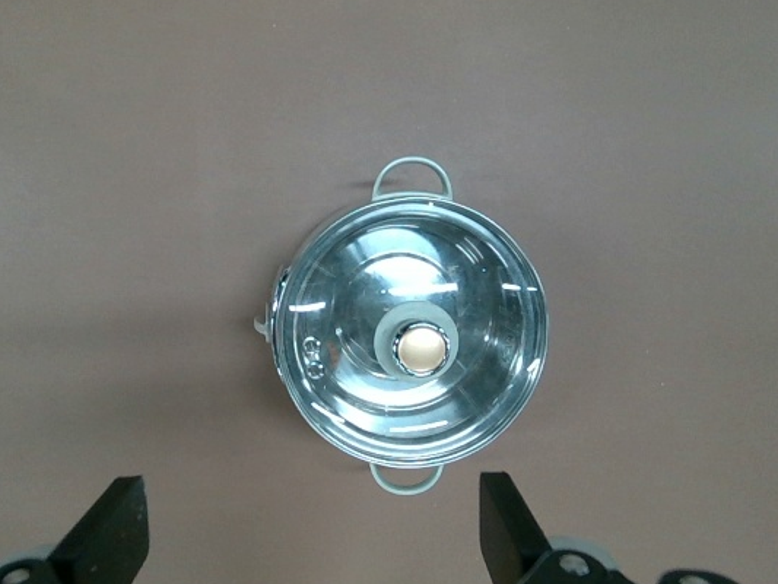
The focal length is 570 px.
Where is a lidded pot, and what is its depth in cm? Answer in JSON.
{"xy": [413, 340], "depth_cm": 44.8}
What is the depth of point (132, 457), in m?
0.631
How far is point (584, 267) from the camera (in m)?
0.631
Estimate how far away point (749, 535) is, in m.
0.668
